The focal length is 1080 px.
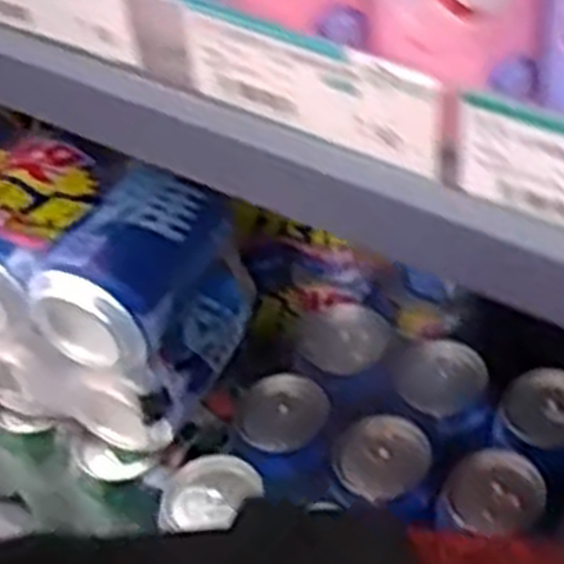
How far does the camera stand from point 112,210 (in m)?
0.549

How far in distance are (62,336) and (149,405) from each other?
0.195ft

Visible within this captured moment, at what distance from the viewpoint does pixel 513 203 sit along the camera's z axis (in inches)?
12.88

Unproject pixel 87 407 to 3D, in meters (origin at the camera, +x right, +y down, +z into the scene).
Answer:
(-0.102, 0.067, 0.583)

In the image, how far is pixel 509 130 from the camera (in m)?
0.312

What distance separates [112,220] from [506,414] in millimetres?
243

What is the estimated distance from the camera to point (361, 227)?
0.382 metres

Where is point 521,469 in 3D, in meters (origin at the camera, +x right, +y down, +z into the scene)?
(0.127, 0.099, 0.556)

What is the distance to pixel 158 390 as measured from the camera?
1.843 ft

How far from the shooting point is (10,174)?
580 millimetres

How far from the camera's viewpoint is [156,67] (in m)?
0.398

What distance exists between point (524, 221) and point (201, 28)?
124 mm

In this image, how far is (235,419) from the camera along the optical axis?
2.043 ft

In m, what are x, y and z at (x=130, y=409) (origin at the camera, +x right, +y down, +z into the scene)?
(-0.078, 0.067, 0.566)

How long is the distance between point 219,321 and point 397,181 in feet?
0.865

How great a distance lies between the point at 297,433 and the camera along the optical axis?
61.0 cm

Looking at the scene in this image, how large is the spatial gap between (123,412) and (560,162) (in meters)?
0.328
